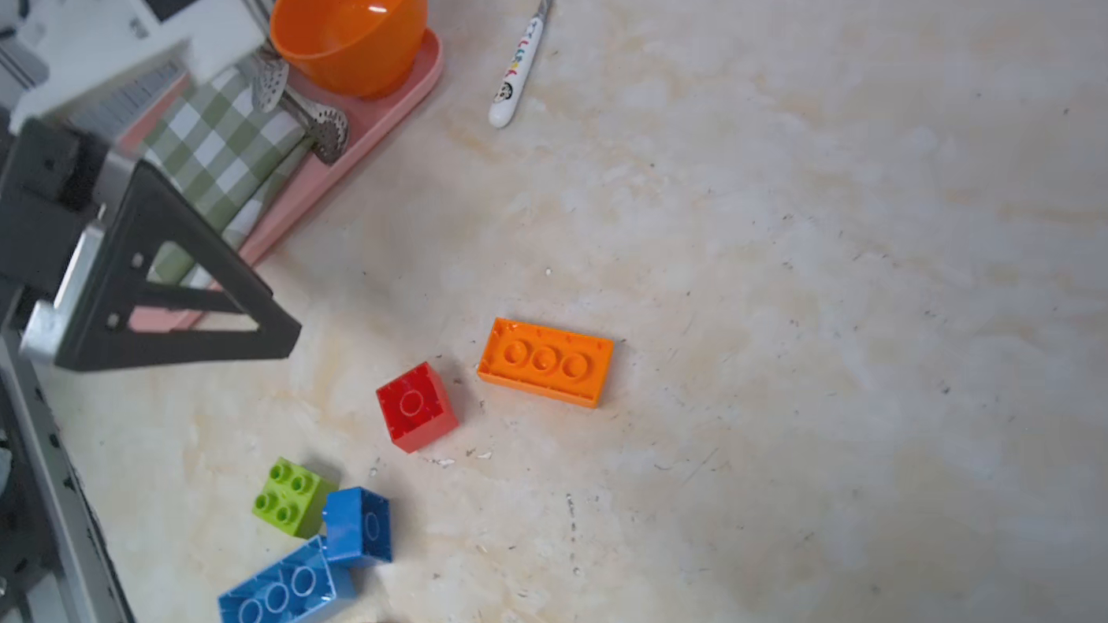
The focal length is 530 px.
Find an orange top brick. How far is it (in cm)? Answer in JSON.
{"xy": [540, 360], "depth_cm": 27.0}
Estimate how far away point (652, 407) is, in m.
0.251
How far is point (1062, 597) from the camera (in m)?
0.184
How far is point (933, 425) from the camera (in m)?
0.213
